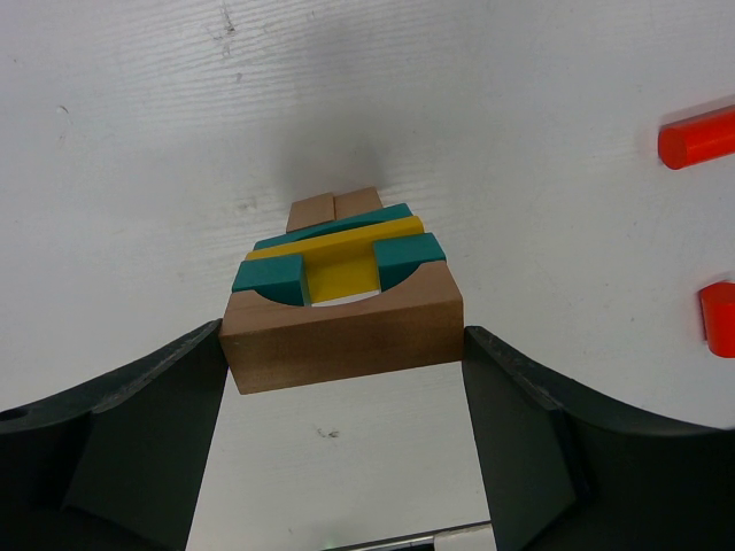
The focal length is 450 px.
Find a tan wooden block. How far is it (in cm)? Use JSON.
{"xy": [409, 326], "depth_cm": 13.6}
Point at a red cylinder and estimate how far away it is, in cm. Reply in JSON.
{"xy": [718, 297], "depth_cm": 29.6}
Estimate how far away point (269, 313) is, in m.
0.14
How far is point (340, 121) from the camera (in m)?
0.24
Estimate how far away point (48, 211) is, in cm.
25.1
